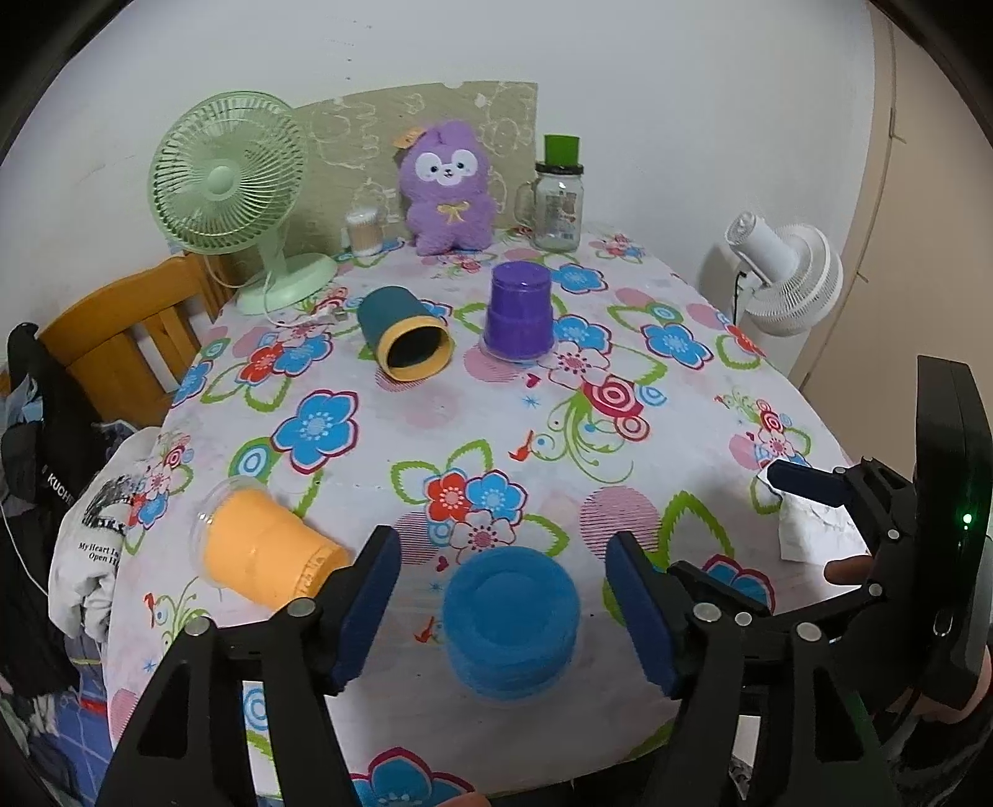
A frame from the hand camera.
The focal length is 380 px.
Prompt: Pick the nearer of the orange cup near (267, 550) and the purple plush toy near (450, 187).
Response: The orange cup

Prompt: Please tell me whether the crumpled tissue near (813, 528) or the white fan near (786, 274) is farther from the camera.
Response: The white fan

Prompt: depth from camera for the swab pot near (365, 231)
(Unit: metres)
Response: 0.52 metres

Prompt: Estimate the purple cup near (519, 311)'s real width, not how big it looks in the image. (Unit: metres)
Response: 0.06 metres

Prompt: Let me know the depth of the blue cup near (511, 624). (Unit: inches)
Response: 5 inches

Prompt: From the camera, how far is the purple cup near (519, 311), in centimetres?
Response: 31 centimetres

